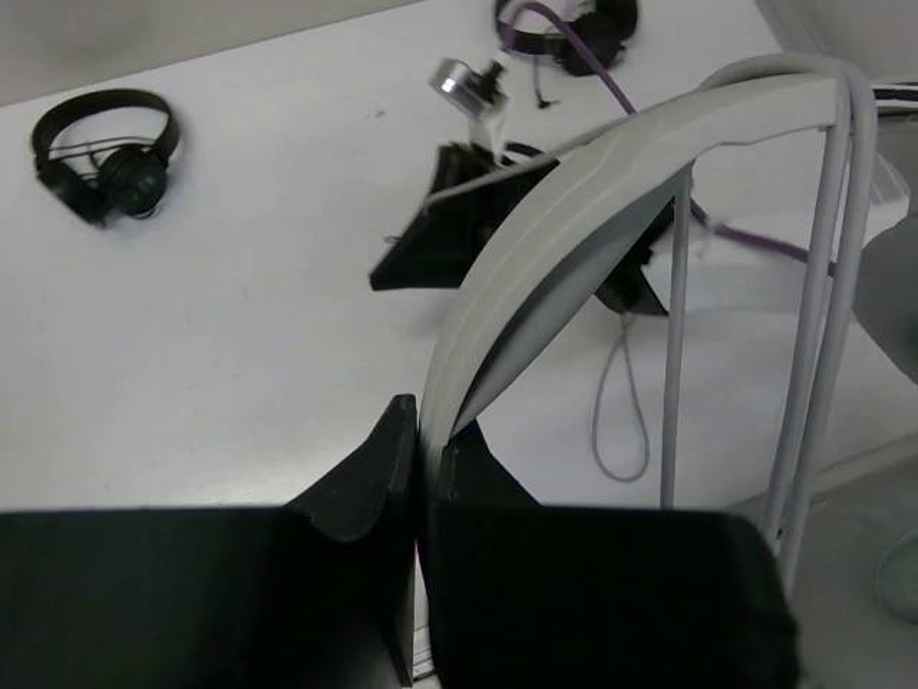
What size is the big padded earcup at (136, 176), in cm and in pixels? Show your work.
True size ≈ 6.4 cm
Endpoints: (111, 201), (155, 158)
Size in pixels = √((155 - 111)² + (201 - 158)²) = 62 px
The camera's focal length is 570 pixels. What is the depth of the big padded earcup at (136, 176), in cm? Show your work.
Distance from the camera = focal length × true size / size in pixels = 570 × 6.4 / 62 = 58.8 cm
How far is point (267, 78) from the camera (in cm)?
67.5
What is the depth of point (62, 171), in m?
0.56
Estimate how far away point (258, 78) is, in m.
0.68
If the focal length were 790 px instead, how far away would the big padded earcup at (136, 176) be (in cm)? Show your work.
Distance from the camera = focal length × true size / size in pixels = 790 × 6.4 / 62 = 81.5 cm
